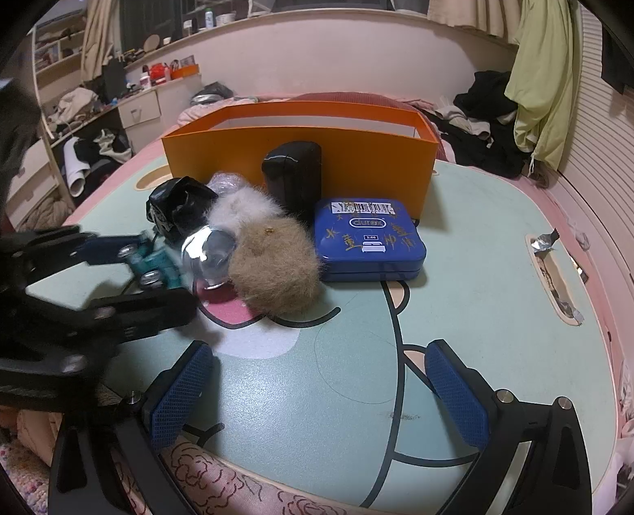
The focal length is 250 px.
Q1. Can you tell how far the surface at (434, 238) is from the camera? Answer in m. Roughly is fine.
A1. 0.18 m

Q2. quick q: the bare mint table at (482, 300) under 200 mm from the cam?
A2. yes

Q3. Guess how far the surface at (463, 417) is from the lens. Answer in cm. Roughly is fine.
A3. 6 cm

